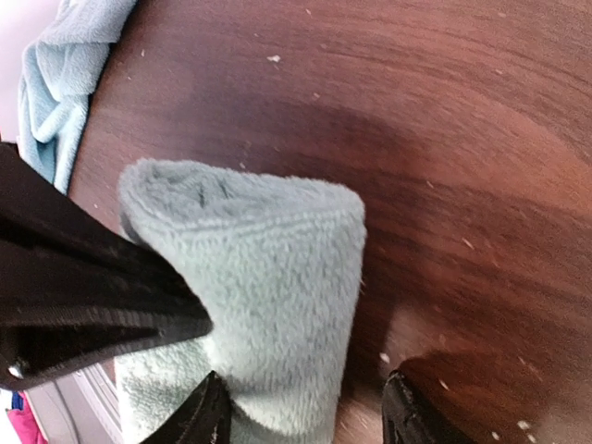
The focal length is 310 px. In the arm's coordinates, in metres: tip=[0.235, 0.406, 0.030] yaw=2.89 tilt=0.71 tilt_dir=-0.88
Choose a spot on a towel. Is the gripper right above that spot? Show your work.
Towel: at (268, 247)
Going straight down, the gripper lands at: (305, 388)
Gap right in the image ≈ 0.009 m (as if seen from straight overhead; perspective puts the point's pixel left of the landing spot)
Gap up in the image ≈ 0.050 m
Image right, in the arm's axes = (cos(yaw), sin(yaw)) = (cos(2.89), sin(2.89)) = (-0.969, 0.249)
Image up, in the arm's axes = (-sin(yaw), cos(yaw)) = (-0.249, -0.969)
Move = gap right × image right + gap up × image up = 0.009 × (-0.969, 0.249) + 0.050 × (-0.249, -0.969) = (-0.021, -0.046) m
Target = tip + move = (0.235, 0.406) + (-0.021, -0.046) = (0.214, 0.360) m
Distance to move = √((-0.021)² + (-0.046)²) = 0.051 m
Lined up (within 0.02 m)? 0.051 ≥ 0.02, so no
